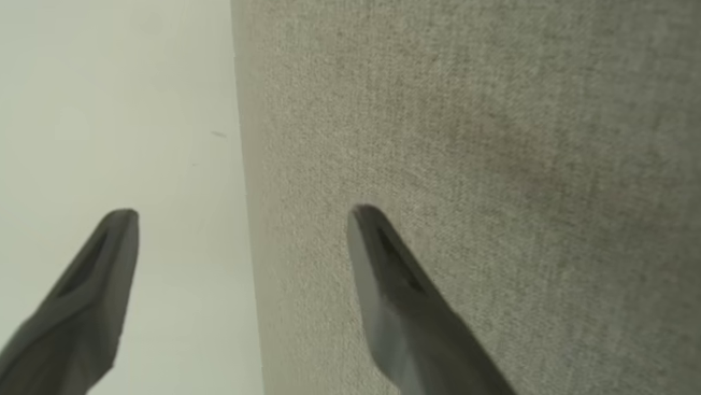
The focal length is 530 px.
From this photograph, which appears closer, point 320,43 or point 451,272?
point 451,272

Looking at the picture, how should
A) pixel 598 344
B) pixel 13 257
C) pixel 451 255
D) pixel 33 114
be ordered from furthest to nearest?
pixel 13 257 > pixel 33 114 > pixel 451 255 > pixel 598 344

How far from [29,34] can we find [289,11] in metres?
0.391

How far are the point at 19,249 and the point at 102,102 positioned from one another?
19.9cm

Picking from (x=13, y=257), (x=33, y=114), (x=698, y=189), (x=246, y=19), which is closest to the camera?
(x=698, y=189)

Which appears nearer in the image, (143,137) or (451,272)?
(451,272)

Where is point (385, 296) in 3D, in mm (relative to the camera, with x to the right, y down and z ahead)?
(5, 16, 87)

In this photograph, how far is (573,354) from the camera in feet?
0.406

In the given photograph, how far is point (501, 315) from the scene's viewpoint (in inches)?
5.50

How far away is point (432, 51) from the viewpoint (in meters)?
0.138

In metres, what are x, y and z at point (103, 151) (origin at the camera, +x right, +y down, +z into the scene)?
(-0.269, -0.050, 0.545)

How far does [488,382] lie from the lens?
0.073 m

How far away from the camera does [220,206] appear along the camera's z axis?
0.629 meters

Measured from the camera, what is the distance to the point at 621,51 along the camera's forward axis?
0.323 feet

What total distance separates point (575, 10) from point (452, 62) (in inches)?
1.37

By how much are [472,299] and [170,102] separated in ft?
1.579

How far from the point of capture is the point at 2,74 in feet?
1.552

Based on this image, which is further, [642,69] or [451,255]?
[451,255]

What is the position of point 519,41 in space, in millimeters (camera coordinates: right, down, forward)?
(35, -32, 115)

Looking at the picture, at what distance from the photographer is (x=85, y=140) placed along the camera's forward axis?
0.532 meters

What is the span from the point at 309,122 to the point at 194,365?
1.940 ft

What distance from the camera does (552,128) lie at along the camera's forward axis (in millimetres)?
114

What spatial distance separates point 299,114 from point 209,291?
1.633 ft
